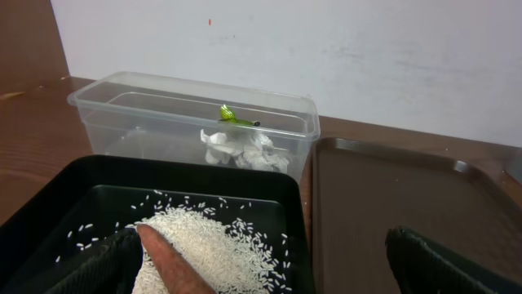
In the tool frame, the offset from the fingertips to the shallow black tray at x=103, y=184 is 20 centimeters to the left, 12 centimeters down and 21 centimeters forward.
